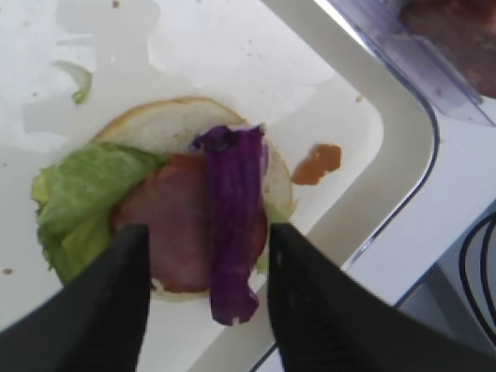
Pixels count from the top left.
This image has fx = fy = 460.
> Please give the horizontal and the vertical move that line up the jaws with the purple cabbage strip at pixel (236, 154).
Jog 1.0cm right and 0.9cm up.
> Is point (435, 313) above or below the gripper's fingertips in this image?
Point (435, 313) appears below the gripper's fingertips in the image.
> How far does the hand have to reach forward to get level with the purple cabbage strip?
5.0cm in the pointing direction.
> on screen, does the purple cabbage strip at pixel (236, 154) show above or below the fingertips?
In the camera image, the purple cabbage strip at pixel (236, 154) is above the fingertips.
